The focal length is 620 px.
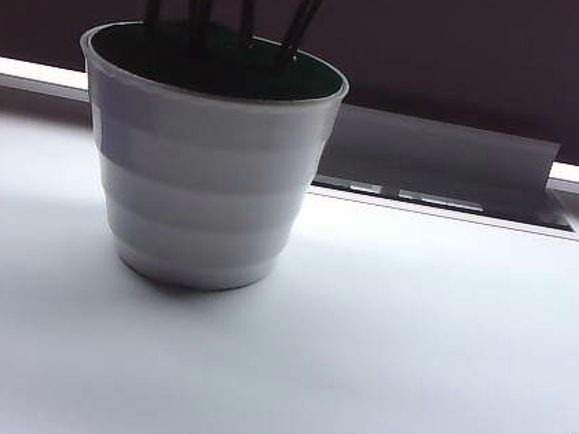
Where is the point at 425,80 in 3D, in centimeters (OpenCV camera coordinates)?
(14.3, -14.4, 66.2)

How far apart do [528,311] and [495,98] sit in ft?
0.99

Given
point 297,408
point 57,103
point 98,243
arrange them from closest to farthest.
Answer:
1. point 297,408
2. point 98,243
3. point 57,103

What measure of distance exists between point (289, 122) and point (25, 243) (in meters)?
0.20

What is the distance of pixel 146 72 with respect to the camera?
0.39 metres

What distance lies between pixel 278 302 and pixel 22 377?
0.16m

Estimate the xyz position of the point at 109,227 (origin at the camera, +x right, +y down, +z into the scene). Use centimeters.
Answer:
(-11.6, 0.7, 40.7)

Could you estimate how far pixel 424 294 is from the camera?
437 millimetres

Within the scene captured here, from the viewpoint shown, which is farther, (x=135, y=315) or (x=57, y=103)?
(x=57, y=103)

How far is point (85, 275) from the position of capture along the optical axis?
1.271ft

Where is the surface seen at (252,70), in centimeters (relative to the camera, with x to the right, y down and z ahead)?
(-2.4, -9.3, 40.3)

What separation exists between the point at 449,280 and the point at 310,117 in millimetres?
188

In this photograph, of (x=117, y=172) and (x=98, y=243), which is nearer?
(x=117, y=172)

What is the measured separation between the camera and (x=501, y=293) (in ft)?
1.50

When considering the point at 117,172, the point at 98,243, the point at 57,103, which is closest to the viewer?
the point at 117,172

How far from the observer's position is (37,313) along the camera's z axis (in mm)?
347

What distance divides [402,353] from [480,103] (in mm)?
388

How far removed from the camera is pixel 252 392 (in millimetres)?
320

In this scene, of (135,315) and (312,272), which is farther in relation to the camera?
(312,272)

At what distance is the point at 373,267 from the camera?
1.507ft

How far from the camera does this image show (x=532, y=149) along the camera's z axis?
647 millimetres

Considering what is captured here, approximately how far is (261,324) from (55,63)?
439 millimetres

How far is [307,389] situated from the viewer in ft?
1.08
